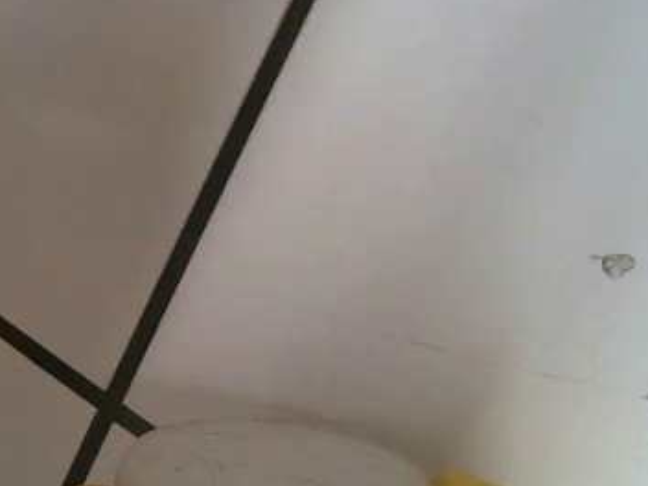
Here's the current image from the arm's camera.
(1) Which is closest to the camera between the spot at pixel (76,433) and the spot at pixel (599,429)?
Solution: spot at pixel (599,429)
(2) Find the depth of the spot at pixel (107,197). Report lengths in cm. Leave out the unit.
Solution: 12.6
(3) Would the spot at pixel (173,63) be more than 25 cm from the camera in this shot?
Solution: No.
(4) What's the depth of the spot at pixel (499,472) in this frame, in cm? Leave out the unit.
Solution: 10.9
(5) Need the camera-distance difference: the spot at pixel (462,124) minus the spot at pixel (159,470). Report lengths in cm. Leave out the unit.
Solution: 2.3
